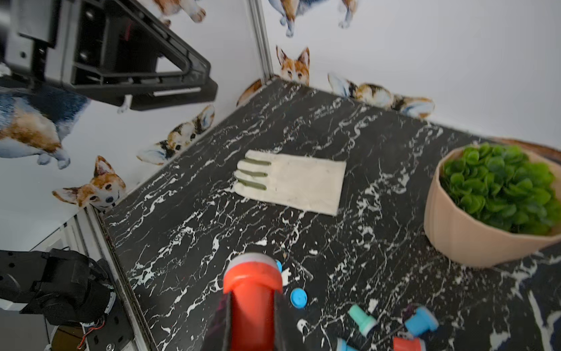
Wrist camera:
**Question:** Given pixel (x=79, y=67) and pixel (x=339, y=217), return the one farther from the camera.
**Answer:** pixel (x=339, y=217)

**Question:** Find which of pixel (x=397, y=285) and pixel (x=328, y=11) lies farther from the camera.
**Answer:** pixel (x=328, y=11)

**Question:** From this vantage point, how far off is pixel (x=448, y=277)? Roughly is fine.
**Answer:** approximately 0.36 m

